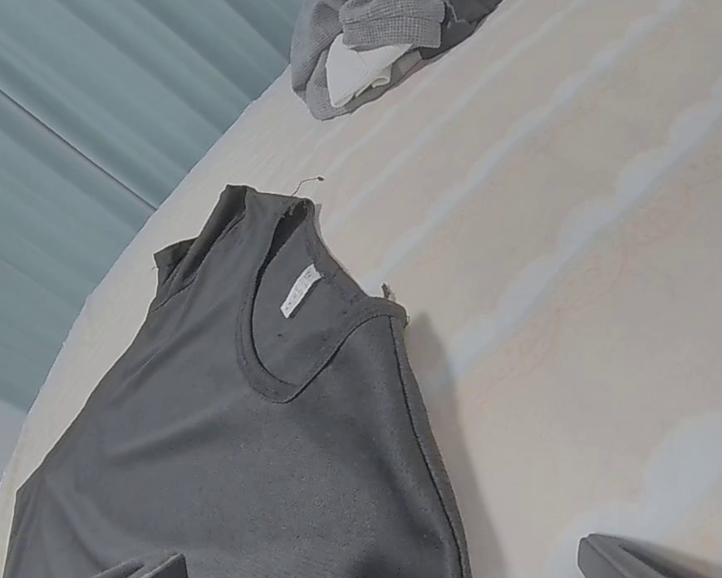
How far do you reckon the point at column 529, row 30 is from the point at column 402, row 291? In millimeters, please. Roughly is fine.
216
How far do you reckon the point at column 478, row 39 is from the point at column 380, row 509? In millimeters, please. Roughly is fine.
338
How far do you reckon the point at column 503, row 96 is from the point at column 161, row 18? In millimeters, please. Roughly is fine.
1561
Which lies at a shorter distance from the camera: the point at column 503, row 96 or the point at column 478, row 39?
point at column 503, row 96
Could you check which is nearer to the camera, the point at column 529, row 30 or the point at column 380, row 509?
point at column 380, row 509
I need to know which of the point at column 402, row 291 and the point at column 209, row 204 is farther from the camera.
point at column 209, row 204
Camera distance of the point at column 161, row 18? In millimeters, please. Roughly is fine.
1300
